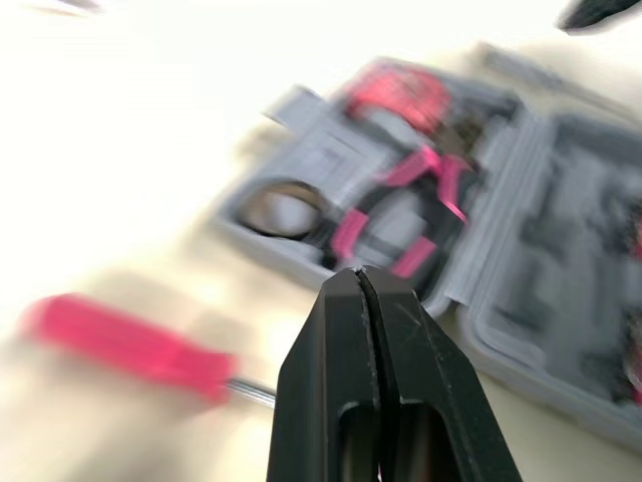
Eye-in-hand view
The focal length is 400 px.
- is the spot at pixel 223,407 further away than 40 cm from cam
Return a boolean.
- false
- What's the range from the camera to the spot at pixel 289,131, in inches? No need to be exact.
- 10 in
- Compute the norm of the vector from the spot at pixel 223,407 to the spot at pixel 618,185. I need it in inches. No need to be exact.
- 9 in
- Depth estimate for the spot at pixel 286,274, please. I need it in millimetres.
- 190 mm
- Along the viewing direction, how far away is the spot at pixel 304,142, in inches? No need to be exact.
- 10 in
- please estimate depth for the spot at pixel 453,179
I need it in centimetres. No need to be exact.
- 21 cm
